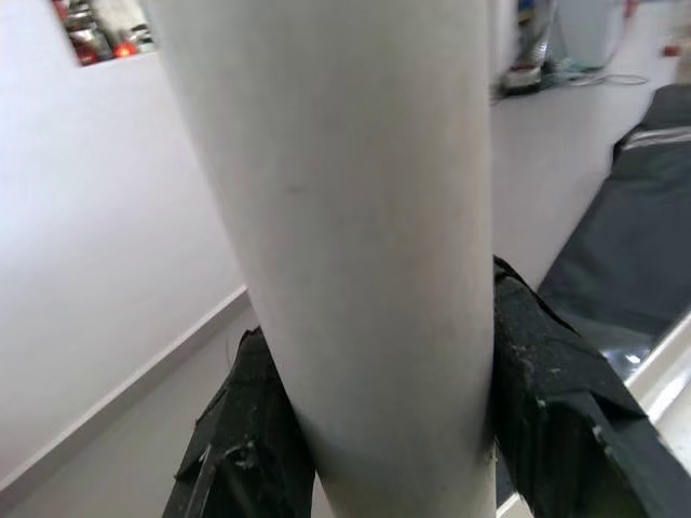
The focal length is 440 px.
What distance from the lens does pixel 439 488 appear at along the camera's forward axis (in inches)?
2.77

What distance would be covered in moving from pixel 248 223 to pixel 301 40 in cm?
2.2

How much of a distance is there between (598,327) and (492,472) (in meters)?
0.281

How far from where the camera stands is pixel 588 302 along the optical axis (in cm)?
34.4

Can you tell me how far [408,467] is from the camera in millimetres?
67

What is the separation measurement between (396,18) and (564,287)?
366 millimetres

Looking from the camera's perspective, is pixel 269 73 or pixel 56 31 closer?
pixel 269 73

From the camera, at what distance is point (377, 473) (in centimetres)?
6.8

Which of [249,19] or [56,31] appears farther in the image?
[56,31]

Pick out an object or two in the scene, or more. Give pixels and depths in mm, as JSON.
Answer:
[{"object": "leg", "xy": [356, 239], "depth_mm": 52}]

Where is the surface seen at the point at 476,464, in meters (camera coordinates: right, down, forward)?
(0.022, 0.036, 0.073)

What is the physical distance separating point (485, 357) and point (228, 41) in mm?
54

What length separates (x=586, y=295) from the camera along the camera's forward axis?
352 millimetres

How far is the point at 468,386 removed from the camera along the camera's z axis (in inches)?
2.49

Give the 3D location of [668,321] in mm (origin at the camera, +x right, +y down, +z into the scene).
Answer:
(228, 49, 312)

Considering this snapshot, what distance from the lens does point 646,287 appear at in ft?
1.145

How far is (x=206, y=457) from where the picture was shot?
0.057 meters

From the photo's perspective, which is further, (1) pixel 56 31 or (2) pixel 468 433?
(1) pixel 56 31
